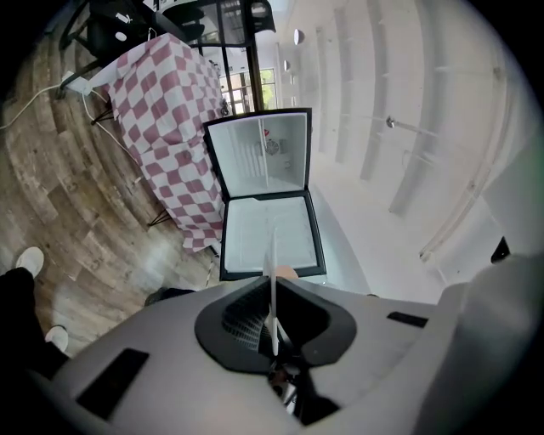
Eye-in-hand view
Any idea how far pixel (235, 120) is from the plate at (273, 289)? The distance from pixel (235, 120) to the plate at (273, 289) is 57.5 centimetres.
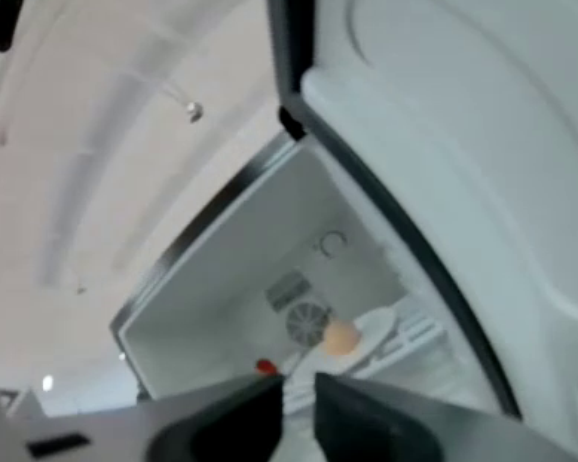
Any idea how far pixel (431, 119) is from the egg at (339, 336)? The distance from pixel (431, 119) to the egg at (339, 336) is 23.2 centimetres.
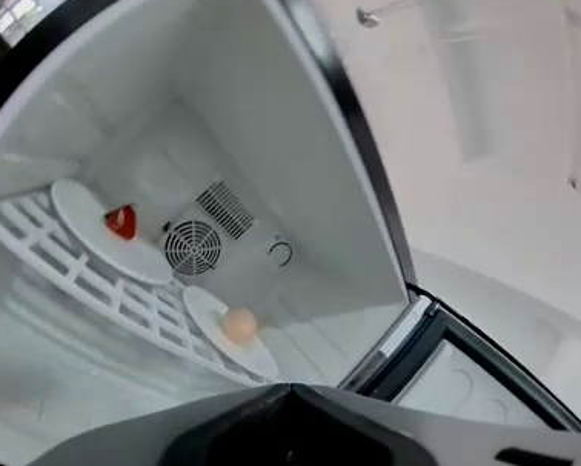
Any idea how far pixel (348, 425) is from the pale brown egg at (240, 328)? The distance from pixel (348, 425) to the pale brown egg at (240, 328) is 20.9 centimetres.
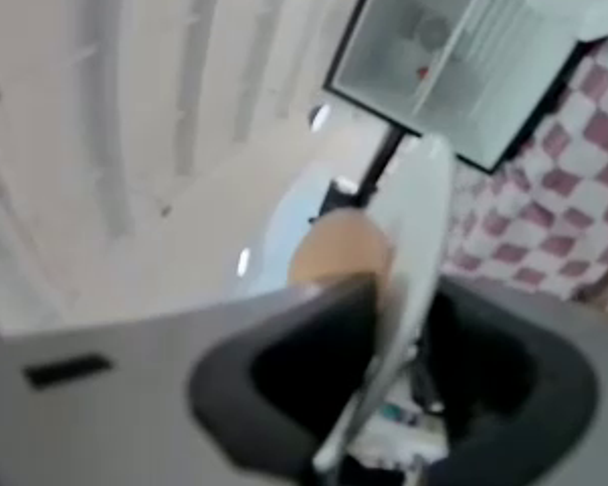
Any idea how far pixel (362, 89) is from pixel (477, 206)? The distance from pixel (362, 89) to pixel (477, 206) is 40.6 centimetres.
